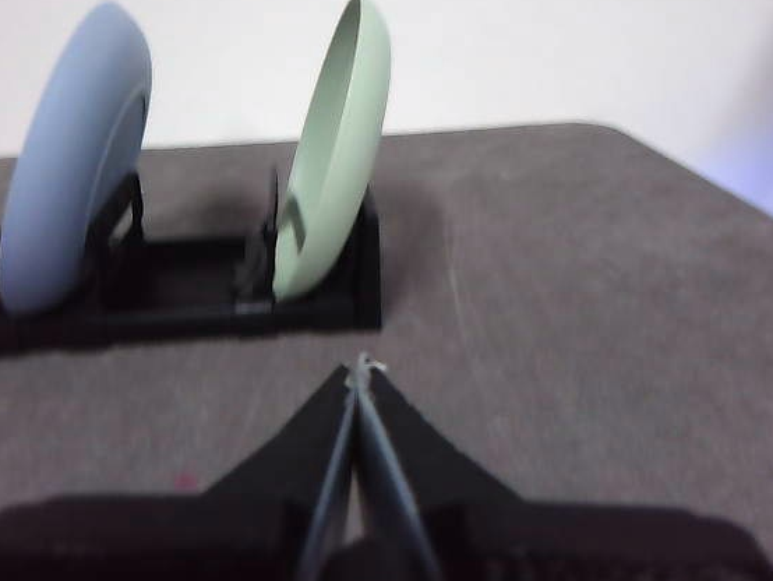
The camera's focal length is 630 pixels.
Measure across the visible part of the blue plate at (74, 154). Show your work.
True size ~ 17.5 cm
Opposite edges: (18, 313), (132, 20)
Size in pixels = sqrt((132 - 18)**2 + (313 - 20)**2) = 314 px
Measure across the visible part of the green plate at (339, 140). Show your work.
True size ~ 16.8 cm
Opposite edges: (295, 297), (377, 8)
Size in pixels = sqrt((377 - 295)**2 + (297 - 8)**2) = 300 px
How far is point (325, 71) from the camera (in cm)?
46.5
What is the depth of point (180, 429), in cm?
32.2
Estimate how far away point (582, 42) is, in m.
0.736
